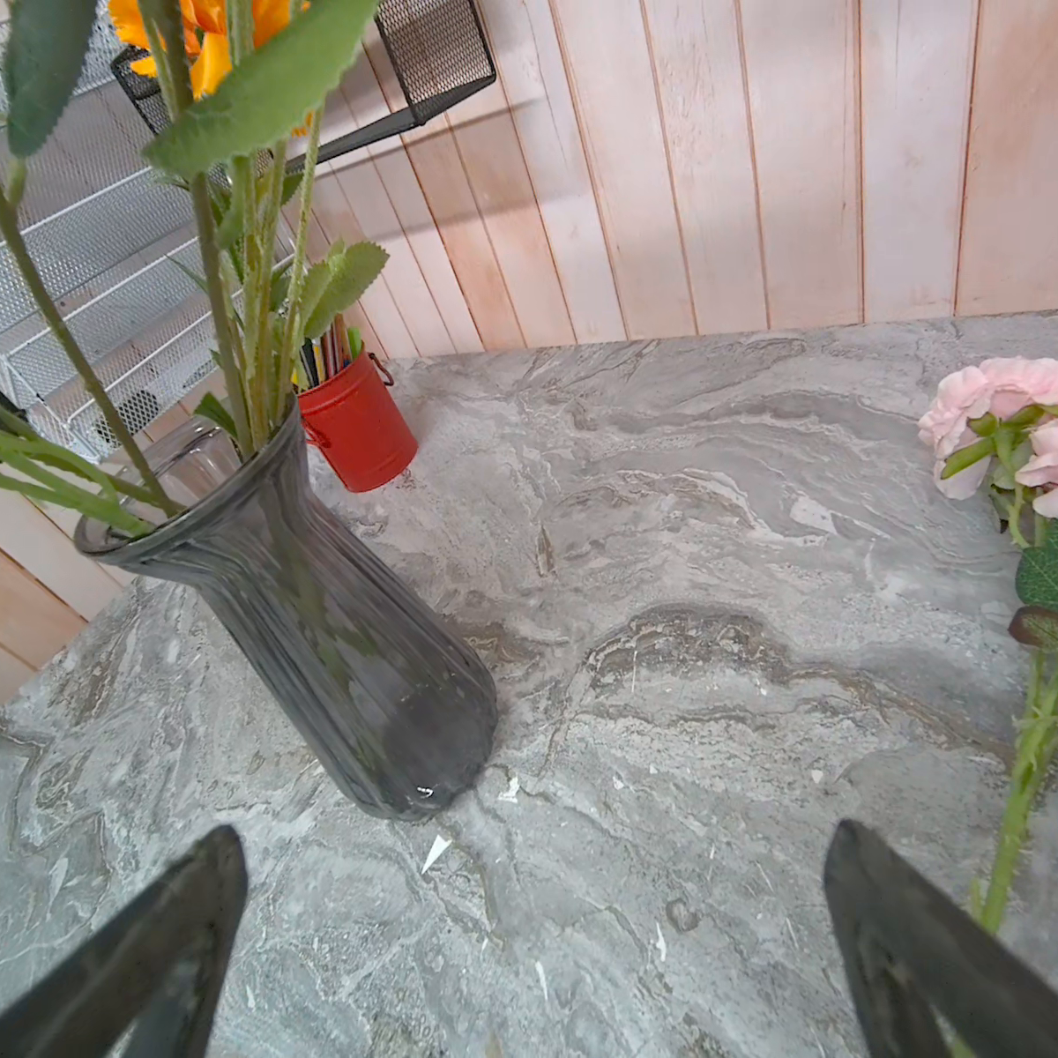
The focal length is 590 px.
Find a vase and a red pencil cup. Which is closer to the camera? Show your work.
Vase: pixel (383, 689), depth ≈ 28.8 cm
Red pencil cup: pixel (353, 420), depth ≈ 58.2 cm
Depths: 28.8 < 58.2
Closer to the camera: vase
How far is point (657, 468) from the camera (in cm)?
47.6
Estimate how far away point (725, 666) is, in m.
0.332
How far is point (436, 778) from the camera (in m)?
0.317
